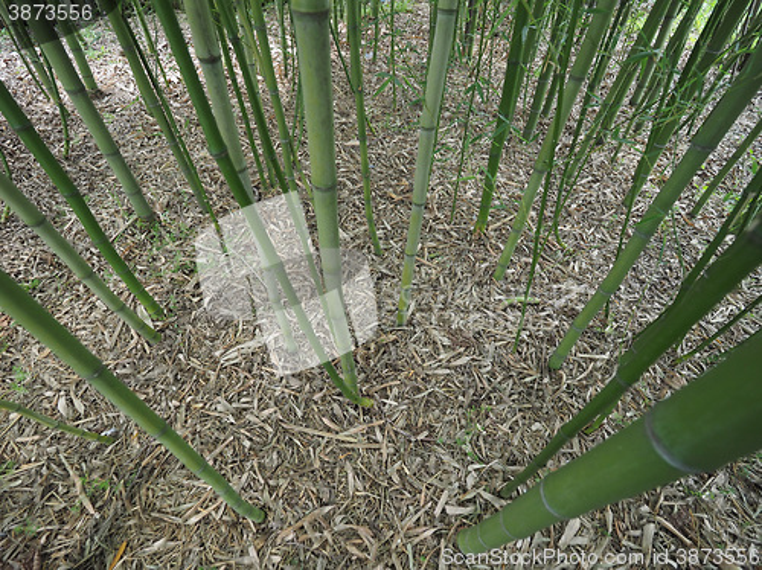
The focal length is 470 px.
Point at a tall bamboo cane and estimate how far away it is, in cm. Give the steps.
Position in the image: (90, 115)
Edges: (25, 0), (151, 221)
Apparent size = √((151 - 25)² + (221 - 0)²) = 254 px
True size ≈ 110.0 cm
Depth = focal length × true size / apparent size = 470 × 110.0 / 254 = 203.5 cm
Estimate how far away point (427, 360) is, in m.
2.30
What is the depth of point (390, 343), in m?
2.36
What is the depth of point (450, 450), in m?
2.06
